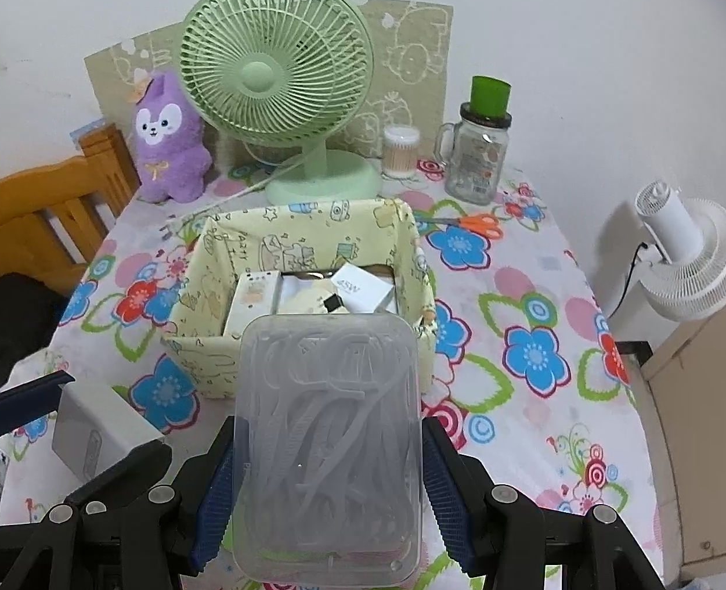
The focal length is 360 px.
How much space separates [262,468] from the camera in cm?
9.8

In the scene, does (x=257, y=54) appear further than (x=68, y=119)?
No

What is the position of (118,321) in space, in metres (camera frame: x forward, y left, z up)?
(0.356, 0.292, -0.025)

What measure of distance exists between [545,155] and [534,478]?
575mm

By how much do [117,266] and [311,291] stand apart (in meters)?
0.315

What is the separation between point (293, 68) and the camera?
0.944ft

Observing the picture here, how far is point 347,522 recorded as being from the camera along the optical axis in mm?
92

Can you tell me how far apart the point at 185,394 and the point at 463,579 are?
29.6 cm

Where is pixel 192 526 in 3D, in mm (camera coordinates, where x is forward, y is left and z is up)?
(59, 36, -49)

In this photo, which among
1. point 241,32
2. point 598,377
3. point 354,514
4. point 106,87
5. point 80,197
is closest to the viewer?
point 354,514

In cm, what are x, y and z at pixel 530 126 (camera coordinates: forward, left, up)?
(54.5, -30.5, 30.9)

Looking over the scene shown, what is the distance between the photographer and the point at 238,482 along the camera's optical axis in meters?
0.095

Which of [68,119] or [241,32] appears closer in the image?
[241,32]

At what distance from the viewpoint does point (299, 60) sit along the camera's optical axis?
0.930 feet

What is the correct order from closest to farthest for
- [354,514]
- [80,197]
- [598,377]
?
[354,514]
[598,377]
[80,197]

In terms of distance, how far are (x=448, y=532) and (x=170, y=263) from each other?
1.485 feet

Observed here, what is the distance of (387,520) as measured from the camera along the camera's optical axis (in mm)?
94

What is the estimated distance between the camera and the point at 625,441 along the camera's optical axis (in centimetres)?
26.9

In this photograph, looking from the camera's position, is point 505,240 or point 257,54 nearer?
point 257,54

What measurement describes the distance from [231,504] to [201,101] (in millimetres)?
411

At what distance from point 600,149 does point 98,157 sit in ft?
3.090

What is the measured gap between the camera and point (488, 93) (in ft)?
1.259

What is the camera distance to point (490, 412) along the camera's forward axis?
0.296 m
